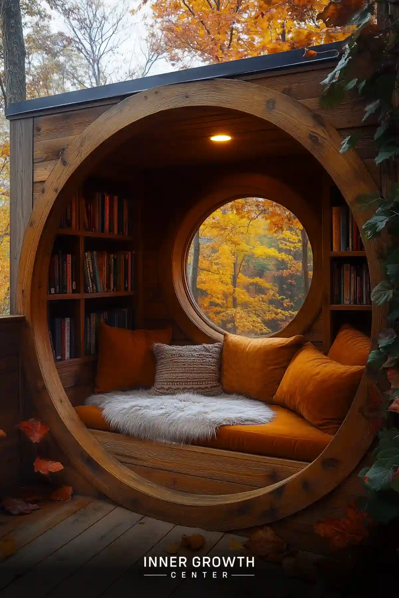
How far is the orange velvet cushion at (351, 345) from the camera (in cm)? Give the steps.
Opposite edges: (334, 340), (368, 357)
Physical size ≈ 23.2 cm
Size in the image = √((368 − 334)² + (357 − 340)²) = 38 px
Focal length ≈ 520 px
Distance from the camera = focal length × physical size ÷ size in the image = 520 × 23.2 ÷ 38 = 317.5 cm
